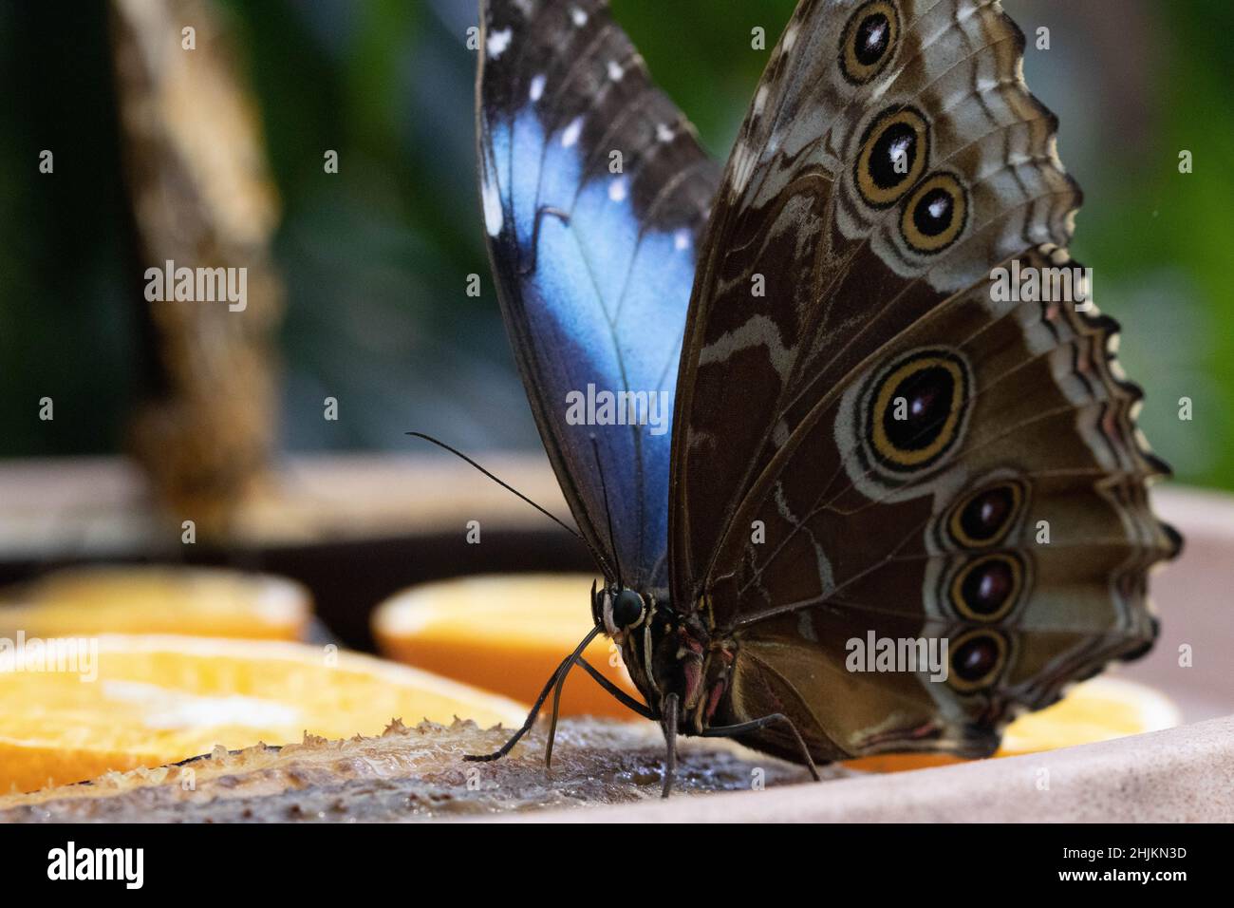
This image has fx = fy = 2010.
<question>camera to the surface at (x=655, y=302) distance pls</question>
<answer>314 mm.</answer>
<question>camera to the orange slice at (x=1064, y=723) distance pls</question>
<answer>342 mm.</answer>
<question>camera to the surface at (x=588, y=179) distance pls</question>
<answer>312 mm.</answer>
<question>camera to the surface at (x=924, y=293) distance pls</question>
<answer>280 mm.</answer>
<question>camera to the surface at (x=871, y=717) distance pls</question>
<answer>298 mm.</answer>
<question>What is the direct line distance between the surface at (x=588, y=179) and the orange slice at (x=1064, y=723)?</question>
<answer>123 mm.</answer>
